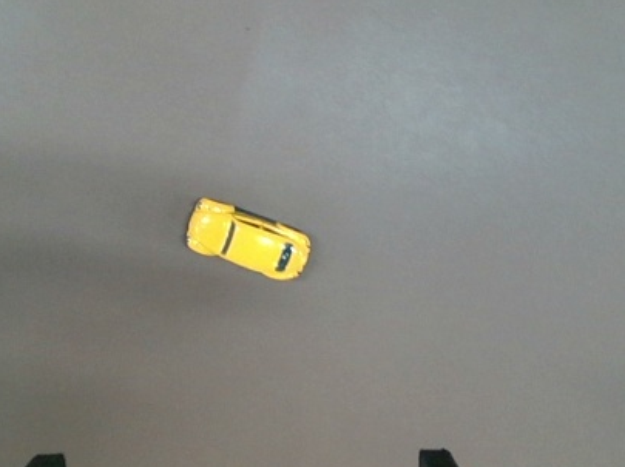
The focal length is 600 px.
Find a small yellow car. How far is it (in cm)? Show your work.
Location: (258, 244)
Opposite edges: (191, 220), (306, 260)
Size in pixels = √((306 - 191)² + (260 - 220)²) = 122 px
Actual size ≈ 10.1 cm
Depth = focal length × actual size / size in pixels = 600 × 10.1 / 122 = 49.7 cm
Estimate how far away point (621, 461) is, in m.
0.553
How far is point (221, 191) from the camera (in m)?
0.517
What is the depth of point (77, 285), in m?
0.533
